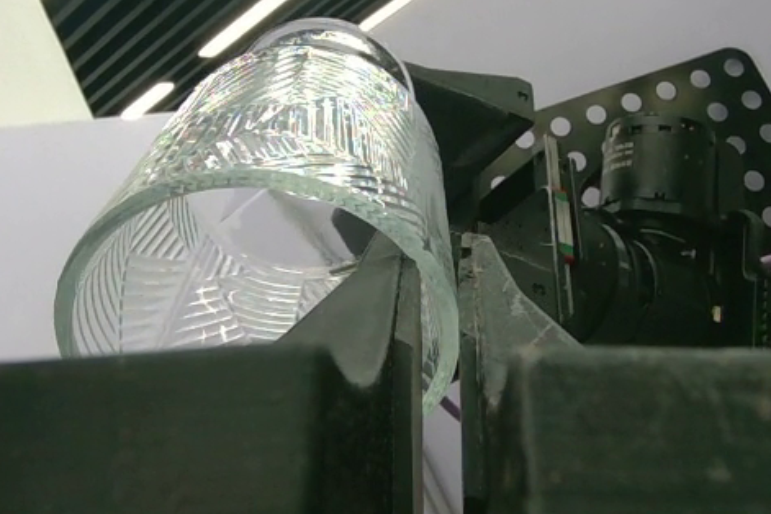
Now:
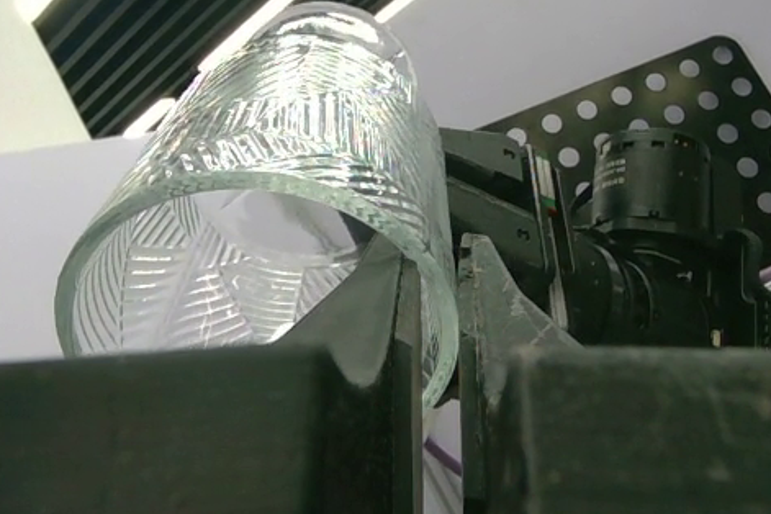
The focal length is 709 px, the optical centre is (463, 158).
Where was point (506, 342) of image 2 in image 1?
on the gripper
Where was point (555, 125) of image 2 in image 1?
[564, 128]
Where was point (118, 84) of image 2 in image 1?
[121, 62]
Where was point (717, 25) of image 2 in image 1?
[728, 37]
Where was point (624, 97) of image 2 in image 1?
[633, 104]
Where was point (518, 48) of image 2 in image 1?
[527, 49]
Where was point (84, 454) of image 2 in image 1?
on the gripper
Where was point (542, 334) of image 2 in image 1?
on the gripper
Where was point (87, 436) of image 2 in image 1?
on the gripper
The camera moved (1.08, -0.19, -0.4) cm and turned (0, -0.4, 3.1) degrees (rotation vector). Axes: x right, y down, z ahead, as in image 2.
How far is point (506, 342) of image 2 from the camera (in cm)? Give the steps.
Match in image 1: it moves with the camera, so can't triangulate
Estimated depth ≈ 8.4 cm
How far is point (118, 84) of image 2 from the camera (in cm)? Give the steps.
Match in image 1: (121, 62)
Lens distortion: small
With the camera's turn undone = (121, 62) rotated by (0, 0.4, -3.1) degrees = (122, 81)
Shift in x = 122 − 118 = 4 px, too small to triangulate
Estimated depth ≈ 328.3 cm
